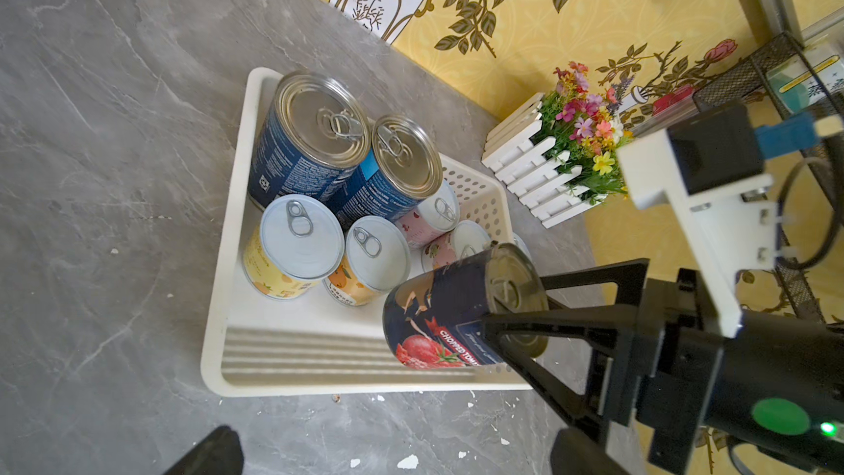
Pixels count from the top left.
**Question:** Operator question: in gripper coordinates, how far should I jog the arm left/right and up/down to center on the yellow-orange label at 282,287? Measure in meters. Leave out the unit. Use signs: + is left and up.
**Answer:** 0.095, -0.062

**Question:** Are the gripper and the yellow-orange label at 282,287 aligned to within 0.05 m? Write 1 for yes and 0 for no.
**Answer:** 0

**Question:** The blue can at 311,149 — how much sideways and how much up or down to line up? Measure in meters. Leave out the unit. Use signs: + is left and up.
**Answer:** 0.062, 0.044

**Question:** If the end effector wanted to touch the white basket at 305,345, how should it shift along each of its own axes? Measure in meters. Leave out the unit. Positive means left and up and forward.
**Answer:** 0.082, -0.125, 0.187

